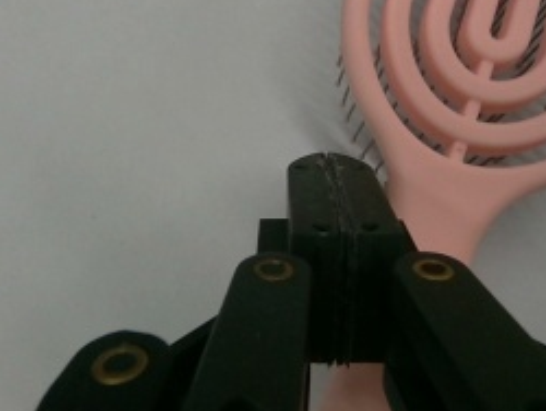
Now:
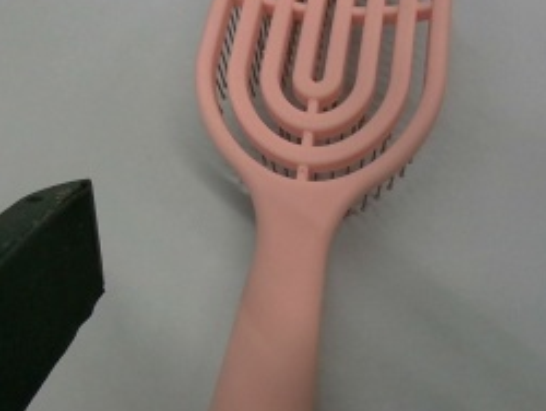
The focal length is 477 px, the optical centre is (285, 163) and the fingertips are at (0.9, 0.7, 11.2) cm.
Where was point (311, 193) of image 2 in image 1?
[465, 179]
